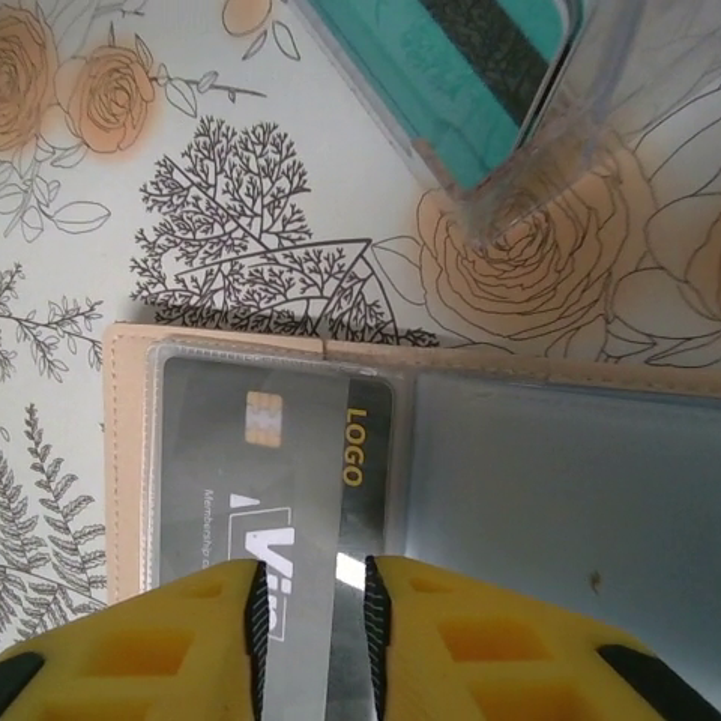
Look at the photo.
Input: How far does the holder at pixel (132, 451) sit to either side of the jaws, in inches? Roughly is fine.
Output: left 2
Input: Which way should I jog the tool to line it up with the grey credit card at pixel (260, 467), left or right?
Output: left
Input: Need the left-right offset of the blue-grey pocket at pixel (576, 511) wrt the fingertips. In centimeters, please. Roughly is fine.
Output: right 4
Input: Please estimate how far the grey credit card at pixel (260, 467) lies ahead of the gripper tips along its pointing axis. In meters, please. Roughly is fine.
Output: 0.03
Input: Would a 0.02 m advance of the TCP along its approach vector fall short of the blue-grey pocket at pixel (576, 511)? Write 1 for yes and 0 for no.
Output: 0
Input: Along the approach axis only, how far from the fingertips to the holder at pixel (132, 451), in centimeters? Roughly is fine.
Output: 6
